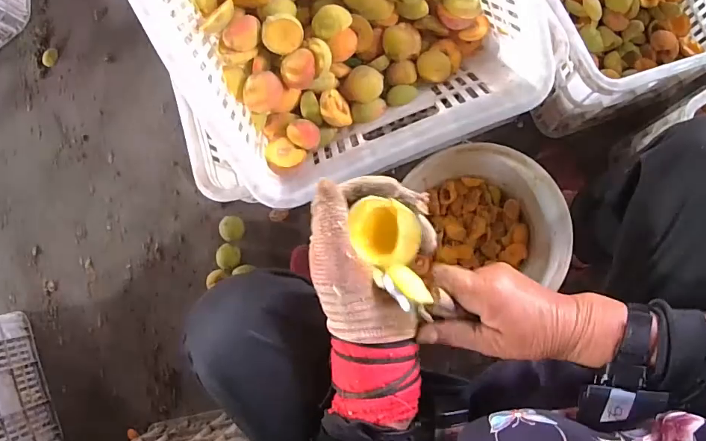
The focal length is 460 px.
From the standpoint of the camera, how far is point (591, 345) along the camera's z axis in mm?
302

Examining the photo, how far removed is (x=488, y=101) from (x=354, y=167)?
0.549 ft

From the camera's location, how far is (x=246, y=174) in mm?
474

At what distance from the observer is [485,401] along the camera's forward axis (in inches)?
15.87

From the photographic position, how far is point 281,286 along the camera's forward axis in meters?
0.368

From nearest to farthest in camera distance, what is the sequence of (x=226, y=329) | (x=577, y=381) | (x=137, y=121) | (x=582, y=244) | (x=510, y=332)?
(x=510, y=332) < (x=226, y=329) < (x=577, y=381) < (x=582, y=244) < (x=137, y=121)

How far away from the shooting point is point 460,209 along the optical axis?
75.5 centimetres

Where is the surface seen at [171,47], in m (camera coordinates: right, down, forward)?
(-0.174, -0.162, 0.389)

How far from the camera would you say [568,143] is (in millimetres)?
750

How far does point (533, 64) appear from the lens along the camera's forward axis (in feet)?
1.483

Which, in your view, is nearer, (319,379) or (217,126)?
(319,379)

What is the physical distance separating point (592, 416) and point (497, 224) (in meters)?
0.495

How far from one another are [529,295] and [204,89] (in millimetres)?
355

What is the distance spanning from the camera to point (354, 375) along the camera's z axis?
0.319 meters

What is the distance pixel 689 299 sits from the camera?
335 millimetres

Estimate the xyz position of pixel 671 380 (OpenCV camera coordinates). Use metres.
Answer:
(0.235, 0.124, 0.266)

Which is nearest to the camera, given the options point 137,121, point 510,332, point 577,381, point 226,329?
point 510,332

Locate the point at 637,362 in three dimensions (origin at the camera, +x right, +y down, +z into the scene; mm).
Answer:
(210, 110, 282)

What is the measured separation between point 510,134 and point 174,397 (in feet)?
2.781

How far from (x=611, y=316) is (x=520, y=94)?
27.4 cm

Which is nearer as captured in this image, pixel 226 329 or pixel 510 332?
pixel 510 332

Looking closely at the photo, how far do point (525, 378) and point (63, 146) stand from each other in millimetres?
1024
